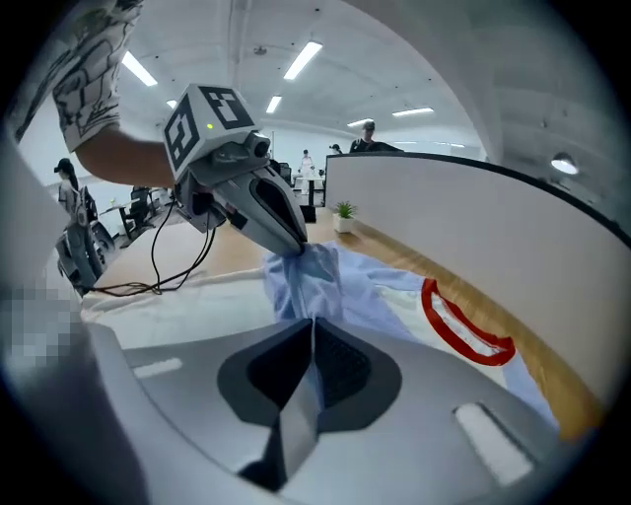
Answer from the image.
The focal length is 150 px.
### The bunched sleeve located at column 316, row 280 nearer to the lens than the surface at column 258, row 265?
Yes.

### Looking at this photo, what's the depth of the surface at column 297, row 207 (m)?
0.180 metres.

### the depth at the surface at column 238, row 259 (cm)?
28.4 centimetres.

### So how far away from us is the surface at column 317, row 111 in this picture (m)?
4.159 metres.

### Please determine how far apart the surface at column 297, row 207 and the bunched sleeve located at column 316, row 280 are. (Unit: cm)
9.2 centimetres.

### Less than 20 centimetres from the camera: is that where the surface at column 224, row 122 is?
Yes.

